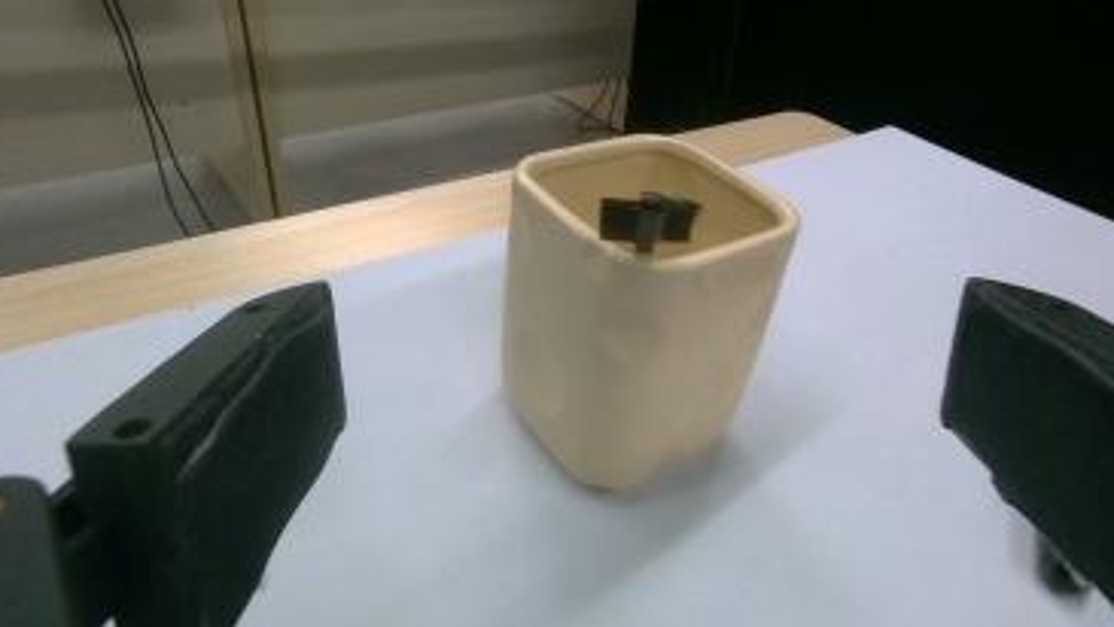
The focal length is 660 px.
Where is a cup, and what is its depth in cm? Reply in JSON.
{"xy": [646, 302], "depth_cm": 19.4}
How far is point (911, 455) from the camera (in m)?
0.287
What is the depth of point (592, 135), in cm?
207.1
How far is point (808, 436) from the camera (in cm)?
28.9
